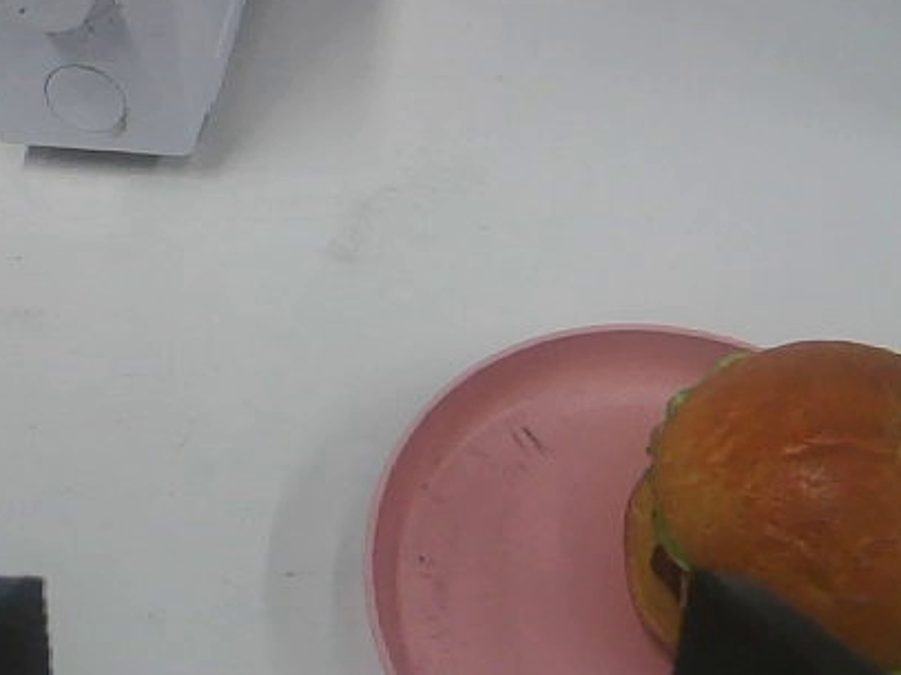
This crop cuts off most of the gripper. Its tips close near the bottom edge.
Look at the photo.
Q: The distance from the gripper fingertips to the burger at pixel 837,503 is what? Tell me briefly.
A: About 18.8cm from the burger at pixel 837,503.
